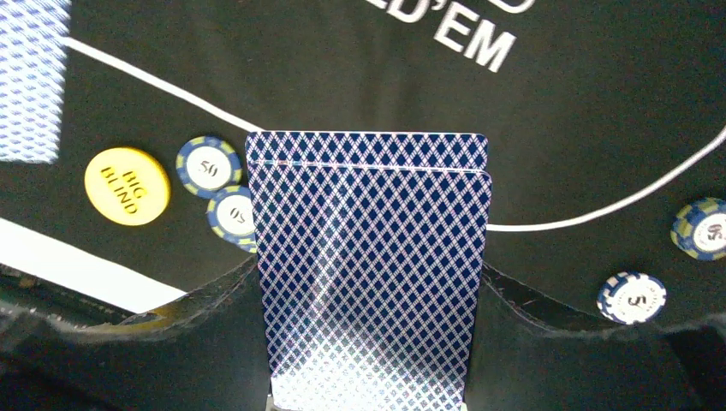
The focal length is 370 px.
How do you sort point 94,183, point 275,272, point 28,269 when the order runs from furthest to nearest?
point 28,269 → point 94,183 → point 275,272

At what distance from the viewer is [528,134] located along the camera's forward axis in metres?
0.23

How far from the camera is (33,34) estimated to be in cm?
20.7

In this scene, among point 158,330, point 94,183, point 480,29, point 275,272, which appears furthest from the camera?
point 94,183

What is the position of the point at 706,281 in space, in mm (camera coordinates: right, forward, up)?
(245, 263, -54)

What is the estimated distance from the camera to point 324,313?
10.6 centimetres

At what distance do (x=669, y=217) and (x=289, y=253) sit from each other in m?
0.27

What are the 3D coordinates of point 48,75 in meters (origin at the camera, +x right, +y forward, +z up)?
(-0.187, 0.214, 0.077)

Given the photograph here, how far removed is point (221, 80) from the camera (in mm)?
217

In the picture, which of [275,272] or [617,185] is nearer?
[275,272]

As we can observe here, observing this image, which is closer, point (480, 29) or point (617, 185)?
point (480, 29)

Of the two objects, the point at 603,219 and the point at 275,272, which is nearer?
the point at 275,272

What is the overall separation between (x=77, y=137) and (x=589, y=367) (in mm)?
281

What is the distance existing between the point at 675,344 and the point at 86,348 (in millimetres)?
68

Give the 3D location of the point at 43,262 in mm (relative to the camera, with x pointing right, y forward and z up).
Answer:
(-226, 255, -39)

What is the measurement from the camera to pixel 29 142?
0.744ft

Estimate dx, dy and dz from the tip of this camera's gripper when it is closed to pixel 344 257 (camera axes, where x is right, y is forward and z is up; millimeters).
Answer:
(-5, -49, 4)

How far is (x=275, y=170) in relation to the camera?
0.10m

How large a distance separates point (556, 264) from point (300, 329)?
0.705ft

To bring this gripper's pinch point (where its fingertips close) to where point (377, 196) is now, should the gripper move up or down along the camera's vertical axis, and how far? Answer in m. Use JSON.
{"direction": "up", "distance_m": 0.020}

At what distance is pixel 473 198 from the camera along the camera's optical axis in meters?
0.09

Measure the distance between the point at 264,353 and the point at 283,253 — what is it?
1.37 inches

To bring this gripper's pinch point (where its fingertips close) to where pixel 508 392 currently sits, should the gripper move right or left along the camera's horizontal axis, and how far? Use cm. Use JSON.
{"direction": "right", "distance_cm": 3.1}

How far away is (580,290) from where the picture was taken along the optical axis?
10.44 inches

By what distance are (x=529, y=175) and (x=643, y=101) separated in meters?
0.08

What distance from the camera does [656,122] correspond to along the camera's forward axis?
0.745ft

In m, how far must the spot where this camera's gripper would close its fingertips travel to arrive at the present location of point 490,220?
0.13
